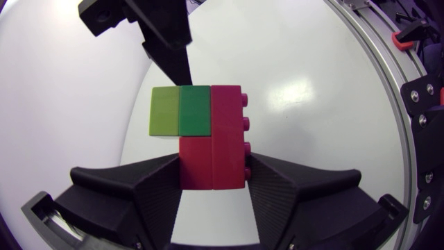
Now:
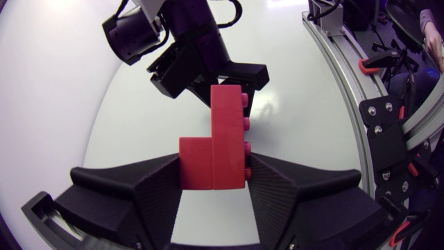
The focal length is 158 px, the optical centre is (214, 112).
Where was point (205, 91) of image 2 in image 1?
hidden
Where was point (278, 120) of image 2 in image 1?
[312, 114]
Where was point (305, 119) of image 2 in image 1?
[342, 110]
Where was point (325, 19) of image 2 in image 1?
out of view
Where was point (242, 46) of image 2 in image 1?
[264, 34]
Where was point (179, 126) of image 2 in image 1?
hidden
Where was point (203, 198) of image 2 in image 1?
[233, 205]
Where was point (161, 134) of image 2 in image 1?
hidden
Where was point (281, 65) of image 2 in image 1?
[309, 49]
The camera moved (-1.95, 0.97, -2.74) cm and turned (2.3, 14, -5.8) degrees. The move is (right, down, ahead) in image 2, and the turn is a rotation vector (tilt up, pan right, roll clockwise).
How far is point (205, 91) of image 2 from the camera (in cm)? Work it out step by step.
Same point in image 1: hidden, so can't triangulate
Estimated depth: about 23.5 cm
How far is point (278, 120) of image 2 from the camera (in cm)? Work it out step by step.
Same point in image 1: (312, 114)
Lens distortion: too large to triangulate
Estimated depth: about 24.3 cm
